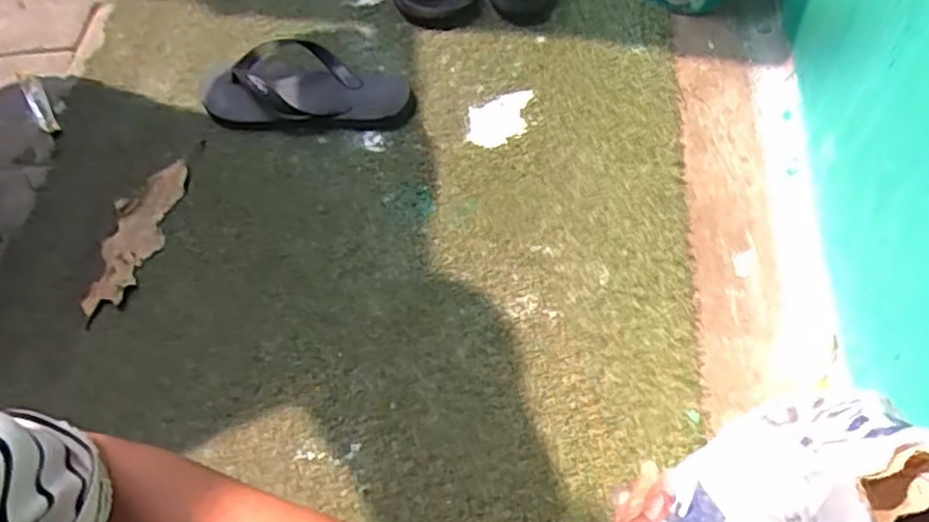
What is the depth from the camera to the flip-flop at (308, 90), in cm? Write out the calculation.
Opposite edges: (202, 90), (413, 92)
Physical span across the view ≈ 25.4 cm
Span in the image = √((413 - 202)² + (92 - 90)²) = 211 px
Focal length ≈ 690 px
Depth = focal length · physical span / span in the image = 690 · 25.4 / 211 = 83.1 cm
